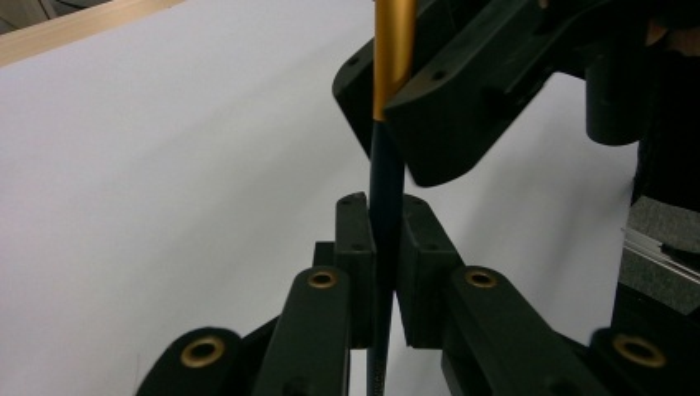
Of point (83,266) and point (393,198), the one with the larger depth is point (83,266).
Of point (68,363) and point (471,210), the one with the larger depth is point (471,210).
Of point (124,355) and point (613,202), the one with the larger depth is point (613,202).
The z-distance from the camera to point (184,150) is 275 millimetres.
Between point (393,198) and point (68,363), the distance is 191 millimetres.
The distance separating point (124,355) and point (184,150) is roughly 150 millimetres.
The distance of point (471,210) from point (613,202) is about 134 millimetres.
